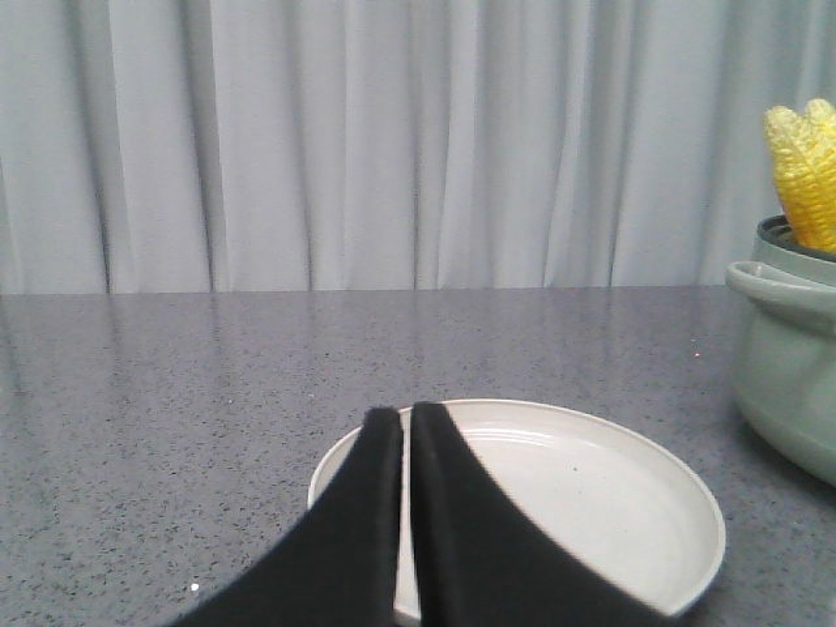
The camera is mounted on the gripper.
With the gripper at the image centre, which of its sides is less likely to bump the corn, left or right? left
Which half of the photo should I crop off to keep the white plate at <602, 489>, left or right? left
